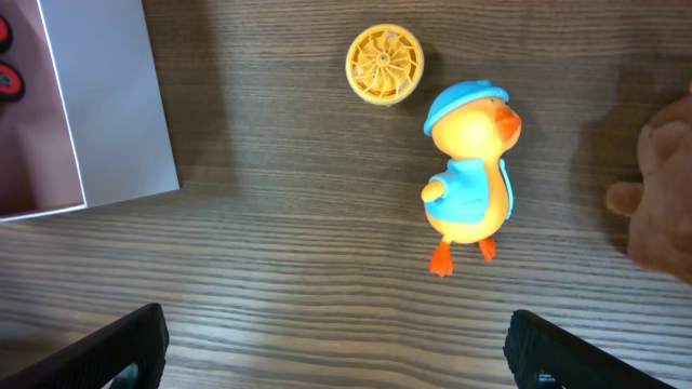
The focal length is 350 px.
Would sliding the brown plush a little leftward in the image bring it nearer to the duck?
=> yes
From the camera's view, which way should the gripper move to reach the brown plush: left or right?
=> right
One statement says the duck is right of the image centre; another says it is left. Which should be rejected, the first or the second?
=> the second
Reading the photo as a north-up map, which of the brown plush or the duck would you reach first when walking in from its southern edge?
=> the brown plush
